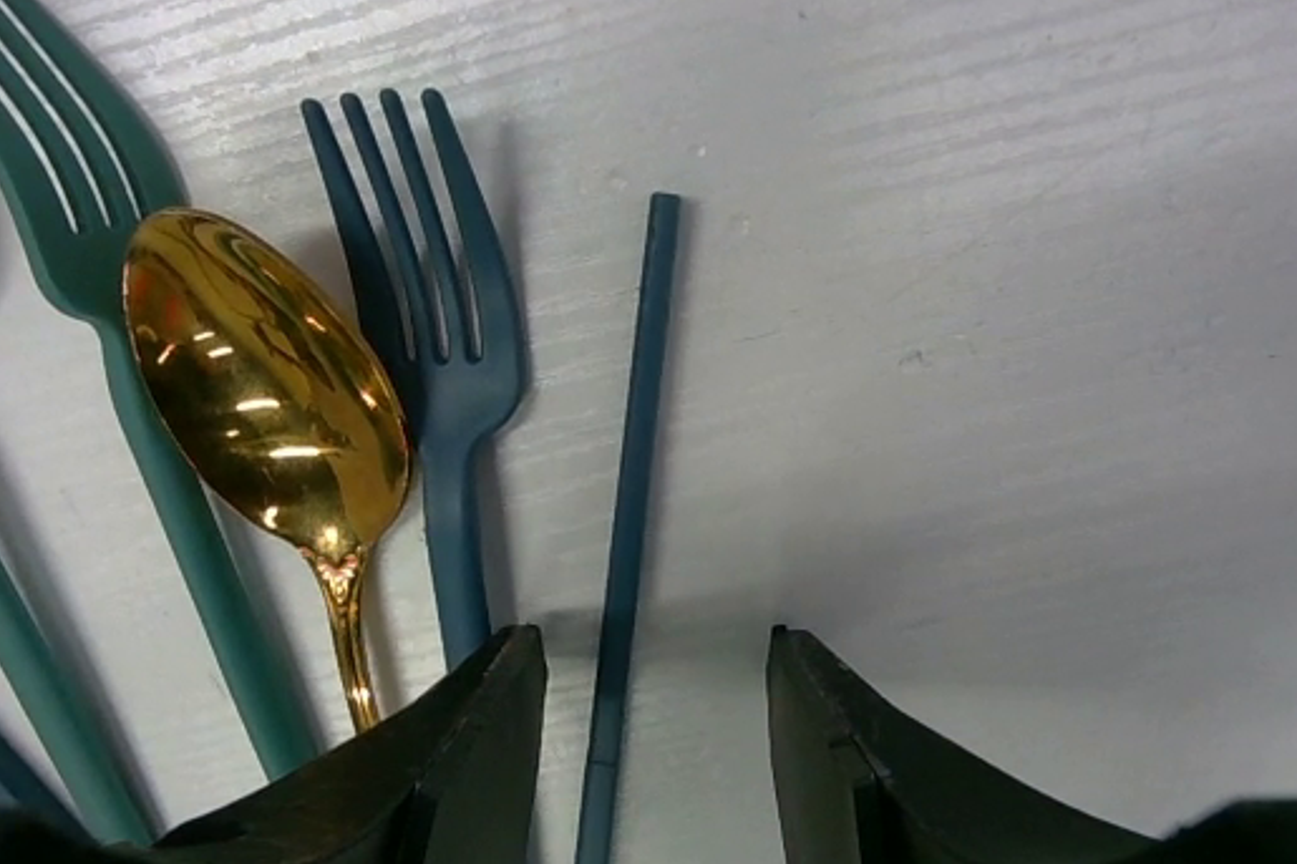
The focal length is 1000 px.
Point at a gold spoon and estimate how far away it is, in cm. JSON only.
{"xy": [270, 391], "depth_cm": 12.2}
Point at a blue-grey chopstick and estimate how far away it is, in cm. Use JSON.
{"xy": [628, 467], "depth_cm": 14.0}
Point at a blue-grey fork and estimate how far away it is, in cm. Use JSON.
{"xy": [467, 391], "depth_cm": 13.7}
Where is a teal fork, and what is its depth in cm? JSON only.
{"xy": [81, 192], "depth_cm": 12.7}
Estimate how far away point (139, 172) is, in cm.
13.2
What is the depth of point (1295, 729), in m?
0.14
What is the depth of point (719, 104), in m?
0.12
